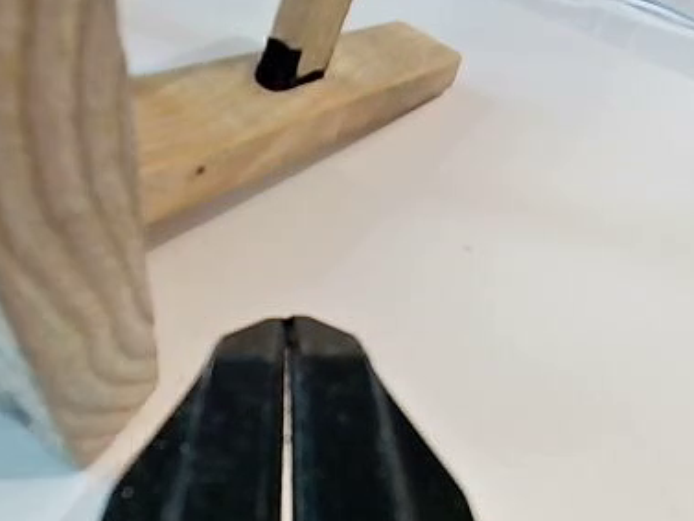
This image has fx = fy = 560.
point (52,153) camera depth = 0.070 m.
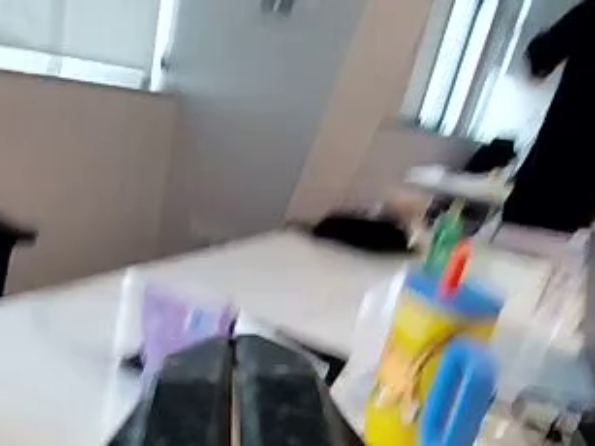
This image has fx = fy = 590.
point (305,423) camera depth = 0.065 m.
